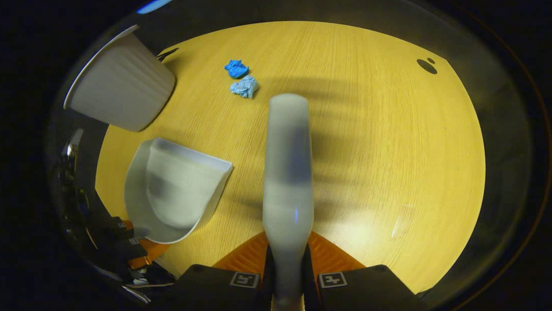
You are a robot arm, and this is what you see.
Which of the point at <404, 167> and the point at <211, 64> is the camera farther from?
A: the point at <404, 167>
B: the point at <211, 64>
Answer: B
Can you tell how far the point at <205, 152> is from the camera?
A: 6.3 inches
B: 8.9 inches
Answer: B
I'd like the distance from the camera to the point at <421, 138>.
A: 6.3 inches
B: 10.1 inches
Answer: A
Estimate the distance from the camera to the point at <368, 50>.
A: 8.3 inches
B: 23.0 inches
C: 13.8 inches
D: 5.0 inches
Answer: A
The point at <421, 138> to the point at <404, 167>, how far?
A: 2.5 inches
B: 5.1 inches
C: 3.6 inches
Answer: A
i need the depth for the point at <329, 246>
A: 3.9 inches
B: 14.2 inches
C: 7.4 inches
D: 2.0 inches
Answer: A
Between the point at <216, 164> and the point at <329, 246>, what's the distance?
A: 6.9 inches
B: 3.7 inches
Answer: A
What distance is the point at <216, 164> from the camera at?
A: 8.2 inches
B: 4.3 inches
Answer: A
